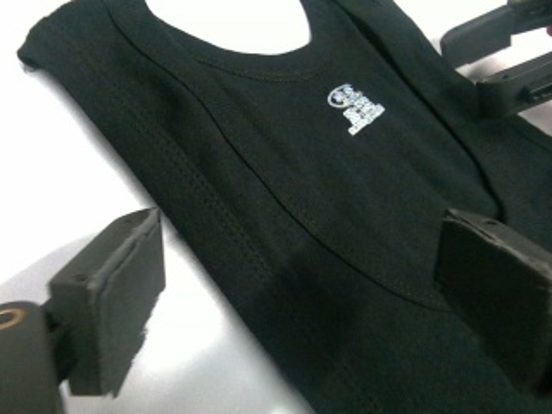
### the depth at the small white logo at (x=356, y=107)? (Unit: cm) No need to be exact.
17

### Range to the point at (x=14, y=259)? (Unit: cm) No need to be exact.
9

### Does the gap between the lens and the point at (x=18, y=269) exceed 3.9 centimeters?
Yes.

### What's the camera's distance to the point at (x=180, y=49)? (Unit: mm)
146

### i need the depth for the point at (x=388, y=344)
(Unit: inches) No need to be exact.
5

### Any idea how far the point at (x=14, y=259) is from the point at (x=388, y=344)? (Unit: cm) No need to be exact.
11

